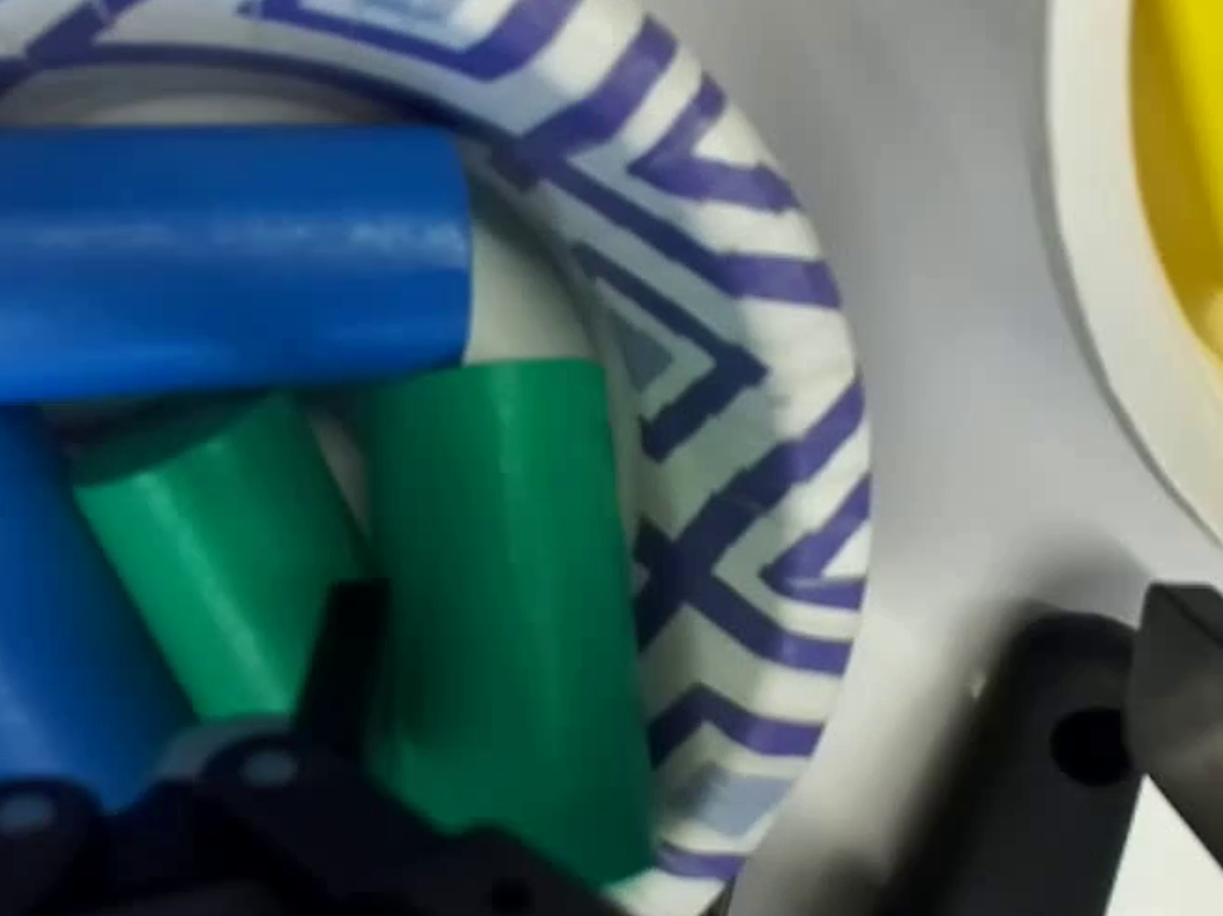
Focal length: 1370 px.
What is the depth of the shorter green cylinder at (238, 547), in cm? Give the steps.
Actual size ≈ 2.7 cm
Edge pixels: (135, 603), (341, 493)
Apparent size = √((341 − 135)² + (603 − 493)²) = 234 px
Distance from the camera = focal length × actual size ÷ apparent size = 1370 × 2.7 ÷ 234 = 15.8 cm
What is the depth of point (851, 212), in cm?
18.4
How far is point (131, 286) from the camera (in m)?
0.141
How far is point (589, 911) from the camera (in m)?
0.091
